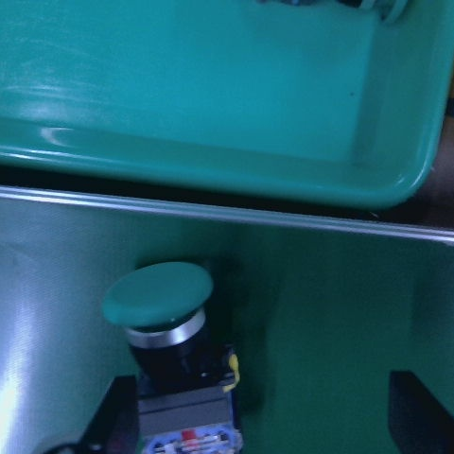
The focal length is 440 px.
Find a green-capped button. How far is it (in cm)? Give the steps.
Location: (160, 293)
Endpoints: (102, 308), (212, 281)
Size in the image = √((212 − 102)² + (308 − 281)²) = 113 px
Physical size ≈ 3.9 cm
Depth = focal length × physical size ÷ size in the image = 440 × 3.9 ÷ 113 = 15.2 cm
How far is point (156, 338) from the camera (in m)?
0.145
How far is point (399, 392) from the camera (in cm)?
13.8
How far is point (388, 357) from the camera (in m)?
0.180
